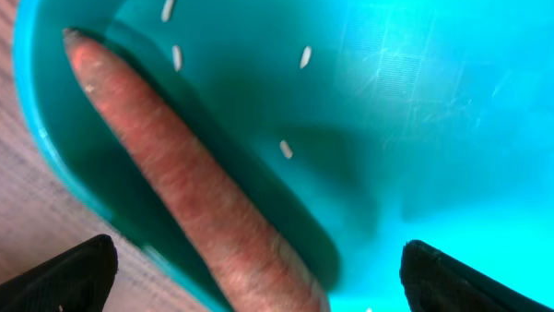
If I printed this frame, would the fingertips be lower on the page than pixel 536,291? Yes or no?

no

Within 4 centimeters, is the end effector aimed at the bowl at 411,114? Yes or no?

no

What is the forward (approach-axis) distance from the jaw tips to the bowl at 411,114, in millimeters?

about 19 millimeters

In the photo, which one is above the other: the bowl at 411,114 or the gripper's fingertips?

the bowl at 411,114

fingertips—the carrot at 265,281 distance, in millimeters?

about 9 millimeters

